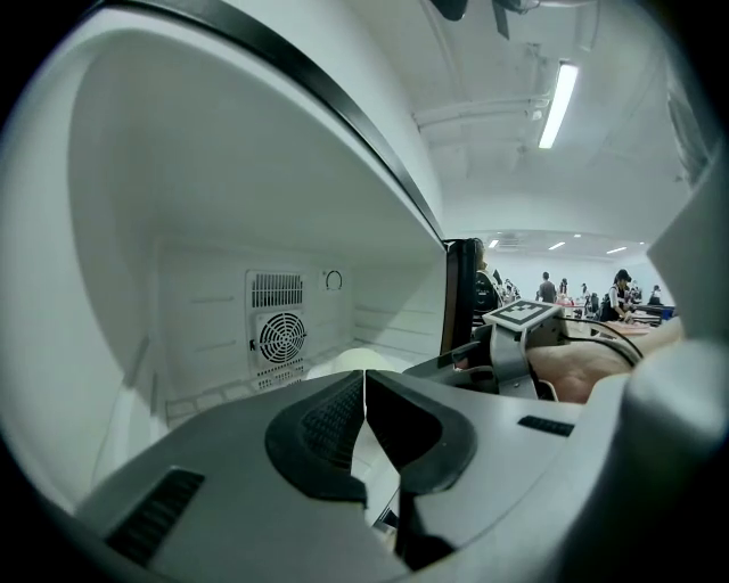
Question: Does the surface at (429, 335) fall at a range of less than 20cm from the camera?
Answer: No

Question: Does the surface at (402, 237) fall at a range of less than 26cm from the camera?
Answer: Yes

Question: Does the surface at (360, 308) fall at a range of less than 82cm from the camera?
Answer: Yes

